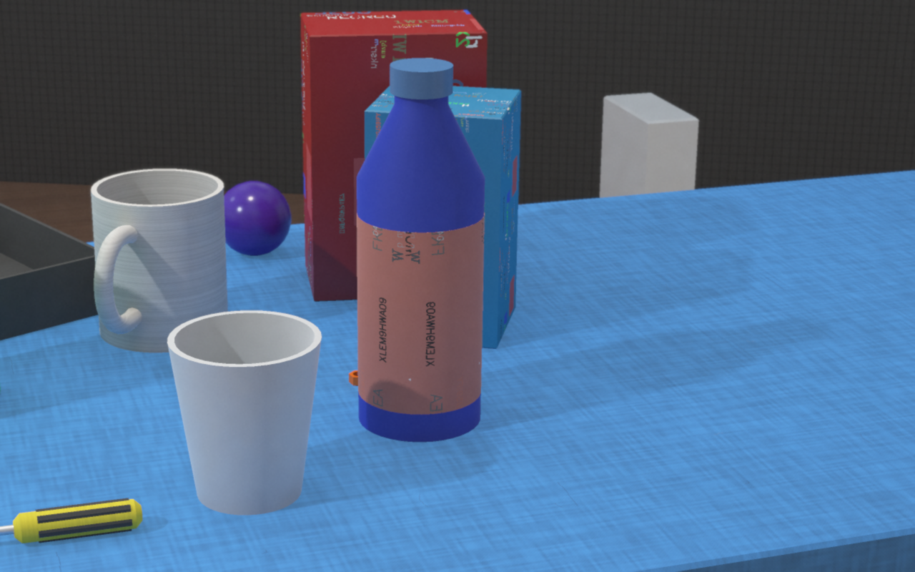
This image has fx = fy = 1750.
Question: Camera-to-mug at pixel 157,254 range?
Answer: 94.9 cm

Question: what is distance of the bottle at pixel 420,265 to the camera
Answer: 83.1 cm

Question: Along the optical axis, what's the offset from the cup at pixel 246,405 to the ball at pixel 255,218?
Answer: 33.6 cm

